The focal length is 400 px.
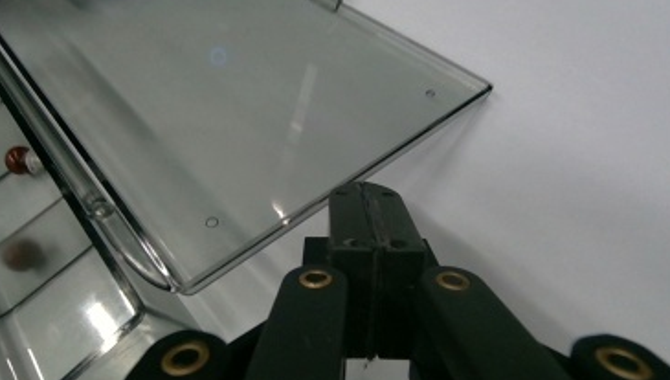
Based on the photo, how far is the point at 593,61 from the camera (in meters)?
0.15

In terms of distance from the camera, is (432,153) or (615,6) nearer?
(432,153)

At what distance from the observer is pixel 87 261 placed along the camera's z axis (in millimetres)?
135

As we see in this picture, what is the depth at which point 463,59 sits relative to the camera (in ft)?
0.52

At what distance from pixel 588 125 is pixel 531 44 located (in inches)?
1.61

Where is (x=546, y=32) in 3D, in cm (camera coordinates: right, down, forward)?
(8.3, -6.2, 15.8)

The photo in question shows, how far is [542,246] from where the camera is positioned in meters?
0.12

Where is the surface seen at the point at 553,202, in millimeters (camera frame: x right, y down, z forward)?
(67, 4, 125)

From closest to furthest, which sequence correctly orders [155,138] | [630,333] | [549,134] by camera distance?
[630,333] → [549,134] → [155,138]

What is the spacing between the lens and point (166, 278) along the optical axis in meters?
0.08

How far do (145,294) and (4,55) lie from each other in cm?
9.3

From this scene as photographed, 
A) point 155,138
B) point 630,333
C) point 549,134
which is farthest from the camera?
point 155,138

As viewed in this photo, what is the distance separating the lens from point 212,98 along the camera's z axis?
16.5 centimetres

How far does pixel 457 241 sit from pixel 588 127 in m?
0.06

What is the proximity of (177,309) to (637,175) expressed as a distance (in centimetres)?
14.9

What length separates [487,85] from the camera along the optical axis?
149 millimetres

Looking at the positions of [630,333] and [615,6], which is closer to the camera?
[630,333]

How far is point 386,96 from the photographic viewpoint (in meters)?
0.15

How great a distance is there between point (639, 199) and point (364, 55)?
107mm

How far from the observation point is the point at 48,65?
0.19 meters

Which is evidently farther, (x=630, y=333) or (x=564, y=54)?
(x=564, y=54)

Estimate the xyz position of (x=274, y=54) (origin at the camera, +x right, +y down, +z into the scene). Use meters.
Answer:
(-0.026, -0.059, 0.172)

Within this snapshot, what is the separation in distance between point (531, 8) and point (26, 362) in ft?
0.73
